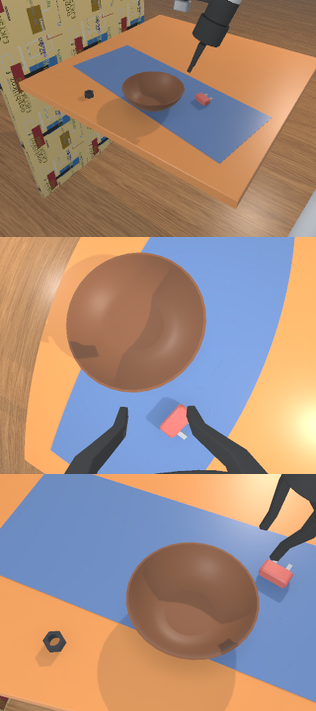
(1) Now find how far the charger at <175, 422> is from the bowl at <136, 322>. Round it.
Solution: 15 cm.
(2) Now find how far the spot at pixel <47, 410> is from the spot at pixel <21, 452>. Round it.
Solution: 138 cm.
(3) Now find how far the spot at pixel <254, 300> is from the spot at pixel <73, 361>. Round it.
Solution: 30 cm.
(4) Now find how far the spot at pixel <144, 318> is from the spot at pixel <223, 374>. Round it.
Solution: 14 cm.
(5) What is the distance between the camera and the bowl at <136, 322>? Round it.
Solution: 26 cm.
